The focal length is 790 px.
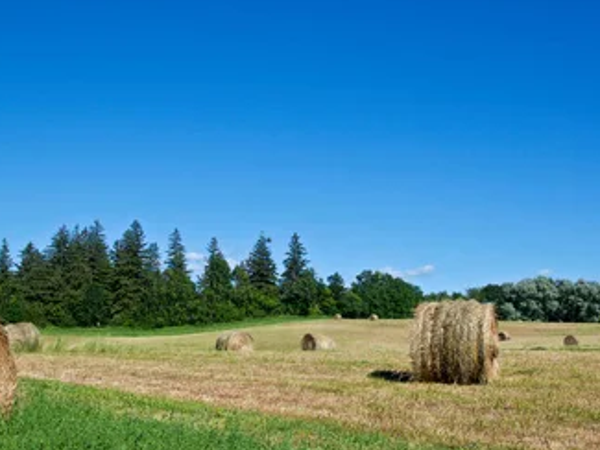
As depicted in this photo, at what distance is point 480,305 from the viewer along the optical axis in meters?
17.7

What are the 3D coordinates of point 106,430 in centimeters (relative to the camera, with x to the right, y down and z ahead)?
(-229, 244, 965)

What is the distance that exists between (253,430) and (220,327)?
2515 inches

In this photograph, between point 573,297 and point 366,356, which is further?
point 573,297

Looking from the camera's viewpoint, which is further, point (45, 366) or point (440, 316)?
point (45, 366)

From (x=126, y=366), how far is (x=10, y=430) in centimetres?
1304

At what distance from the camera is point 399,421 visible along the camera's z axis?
11.2 meters

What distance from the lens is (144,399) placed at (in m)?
14.1

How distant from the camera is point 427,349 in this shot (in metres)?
17.1

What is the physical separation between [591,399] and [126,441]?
8136 millimetres

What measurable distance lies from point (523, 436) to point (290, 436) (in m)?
2.97

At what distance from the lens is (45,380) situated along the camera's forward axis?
734 inches

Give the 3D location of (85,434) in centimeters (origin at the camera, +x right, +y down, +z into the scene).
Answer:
(-246, 242, 941)

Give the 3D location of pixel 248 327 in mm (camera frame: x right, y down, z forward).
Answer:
(-4276, 8596, 67175)

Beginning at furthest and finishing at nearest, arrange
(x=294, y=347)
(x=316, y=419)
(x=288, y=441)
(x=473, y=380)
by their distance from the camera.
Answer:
(x=294, y=347) > (x=473, y=380) > (x=316, y=419) > (x=288, y=441)

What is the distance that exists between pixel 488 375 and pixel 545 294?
63.9 m

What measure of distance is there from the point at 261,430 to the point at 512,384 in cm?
744

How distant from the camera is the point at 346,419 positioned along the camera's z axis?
1150cm

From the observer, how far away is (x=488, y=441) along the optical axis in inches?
377

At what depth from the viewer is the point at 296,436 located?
10.1 metres

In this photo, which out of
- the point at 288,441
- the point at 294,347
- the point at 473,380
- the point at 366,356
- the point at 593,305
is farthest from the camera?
the point at 593,305

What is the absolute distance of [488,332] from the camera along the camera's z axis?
16.8m
